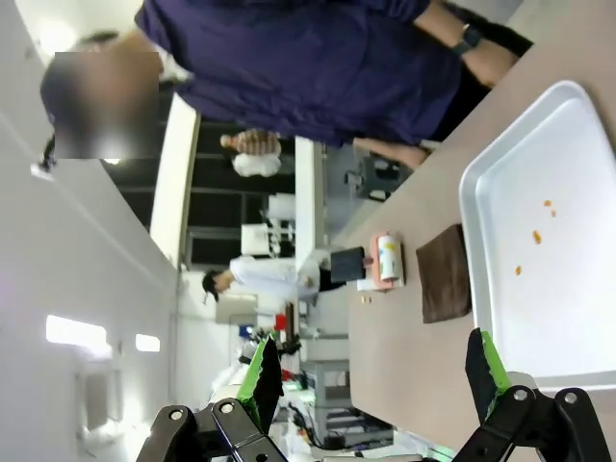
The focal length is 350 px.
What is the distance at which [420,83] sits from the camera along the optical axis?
0.585 meters

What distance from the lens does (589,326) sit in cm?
29.3

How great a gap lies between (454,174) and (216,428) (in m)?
0.624

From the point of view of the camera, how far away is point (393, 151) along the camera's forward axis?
0.893 m

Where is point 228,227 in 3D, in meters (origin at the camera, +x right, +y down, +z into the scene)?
(-1.301, -0.241, 6.047)

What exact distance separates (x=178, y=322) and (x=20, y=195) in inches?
176.52

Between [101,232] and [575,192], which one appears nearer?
[575,192]

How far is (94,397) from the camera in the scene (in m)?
2.465

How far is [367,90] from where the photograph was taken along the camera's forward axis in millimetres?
599

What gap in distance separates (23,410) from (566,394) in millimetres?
2406

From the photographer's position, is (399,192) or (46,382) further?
(46,382)

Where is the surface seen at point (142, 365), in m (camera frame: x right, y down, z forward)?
(-2.000, 1.547, 3.902)

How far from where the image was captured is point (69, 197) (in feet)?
7.300

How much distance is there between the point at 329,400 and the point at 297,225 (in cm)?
121.7

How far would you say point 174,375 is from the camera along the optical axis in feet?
17.767

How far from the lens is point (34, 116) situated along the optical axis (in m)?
1.563

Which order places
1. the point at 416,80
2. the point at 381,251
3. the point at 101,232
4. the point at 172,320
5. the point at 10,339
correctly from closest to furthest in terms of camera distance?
the point at 416,80 → the point at 381,251 → the point at 10,339 → the point at 101,232 → the point at 172,320

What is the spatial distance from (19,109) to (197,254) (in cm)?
465.5

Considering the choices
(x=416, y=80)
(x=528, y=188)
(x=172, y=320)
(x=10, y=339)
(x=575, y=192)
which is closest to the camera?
(x=575, y=192)

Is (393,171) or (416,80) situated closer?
(416,80)

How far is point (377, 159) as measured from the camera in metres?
2.461

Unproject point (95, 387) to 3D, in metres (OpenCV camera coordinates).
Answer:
(-1.812, 1.276, 2.520)

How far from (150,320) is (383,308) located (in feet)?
13.887
